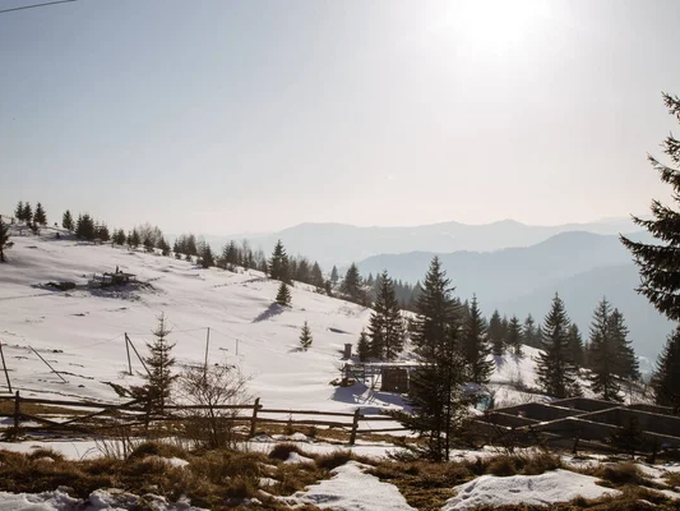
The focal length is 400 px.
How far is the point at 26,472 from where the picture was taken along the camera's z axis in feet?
21.0

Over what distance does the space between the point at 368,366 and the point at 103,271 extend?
51747 millimetres

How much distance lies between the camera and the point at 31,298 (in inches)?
2043

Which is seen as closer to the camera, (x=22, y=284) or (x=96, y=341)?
(x=96, y=341)

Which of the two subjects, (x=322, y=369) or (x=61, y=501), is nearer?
(x=61, y=501)

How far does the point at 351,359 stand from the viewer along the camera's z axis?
52.4m

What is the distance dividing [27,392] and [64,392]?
5.82 ft

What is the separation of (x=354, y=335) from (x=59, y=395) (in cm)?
5040

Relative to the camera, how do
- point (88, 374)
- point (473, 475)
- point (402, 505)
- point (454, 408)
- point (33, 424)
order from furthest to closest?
point (88, 374) → point (33, 424) → point (454, 408) → point (473, 475) → point (402, 505)

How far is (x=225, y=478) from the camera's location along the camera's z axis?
7.21m

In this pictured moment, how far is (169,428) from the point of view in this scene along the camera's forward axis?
13.5 metres

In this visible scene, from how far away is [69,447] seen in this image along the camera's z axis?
11.2 metres

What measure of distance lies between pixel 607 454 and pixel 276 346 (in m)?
40.7

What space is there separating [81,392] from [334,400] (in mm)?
17721

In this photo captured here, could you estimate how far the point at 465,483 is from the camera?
836cm

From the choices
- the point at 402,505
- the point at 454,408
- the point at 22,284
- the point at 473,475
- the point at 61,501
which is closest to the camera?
the point at 61,501

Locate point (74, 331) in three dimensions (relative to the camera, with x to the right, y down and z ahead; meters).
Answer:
(-28.52, 8.19, 43.08)

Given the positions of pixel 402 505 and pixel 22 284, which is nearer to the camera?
pixel 402 505

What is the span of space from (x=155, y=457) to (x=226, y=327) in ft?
166

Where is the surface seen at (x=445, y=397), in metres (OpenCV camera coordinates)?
(3.23, 4.35, 12.24)

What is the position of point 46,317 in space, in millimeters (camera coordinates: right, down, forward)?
(-33366, 7072, 45569)

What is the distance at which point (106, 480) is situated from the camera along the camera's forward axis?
6.39 metres

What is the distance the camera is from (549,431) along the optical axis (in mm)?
19212
